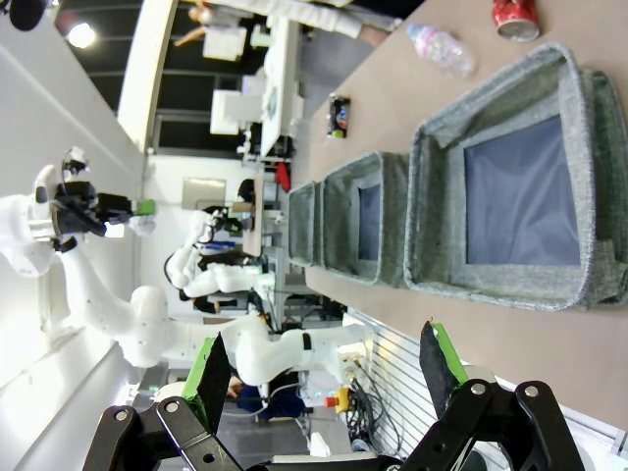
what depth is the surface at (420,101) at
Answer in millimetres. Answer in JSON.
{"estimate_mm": 568}
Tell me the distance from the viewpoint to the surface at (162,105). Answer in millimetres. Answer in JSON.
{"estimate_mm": 5568}
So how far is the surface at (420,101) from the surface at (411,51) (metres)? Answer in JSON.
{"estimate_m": 0.115}
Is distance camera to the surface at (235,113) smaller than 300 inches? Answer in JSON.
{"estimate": true}
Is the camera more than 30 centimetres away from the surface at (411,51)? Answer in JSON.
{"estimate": true}
